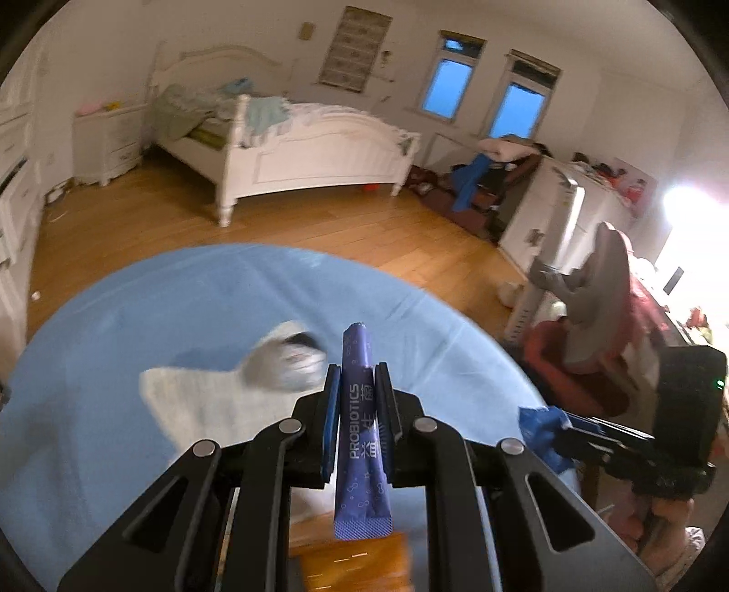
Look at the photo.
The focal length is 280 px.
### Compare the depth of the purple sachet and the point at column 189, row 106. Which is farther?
the point at column 189, row 106

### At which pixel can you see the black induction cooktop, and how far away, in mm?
no black induction cooktop in view

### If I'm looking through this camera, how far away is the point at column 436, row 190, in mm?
2698 mm

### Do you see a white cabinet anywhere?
yes

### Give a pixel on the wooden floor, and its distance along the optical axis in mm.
column 318, row 227, 1638 mm

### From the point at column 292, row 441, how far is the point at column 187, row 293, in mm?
223 mm

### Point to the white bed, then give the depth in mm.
column 318, row 151, 1551 mm

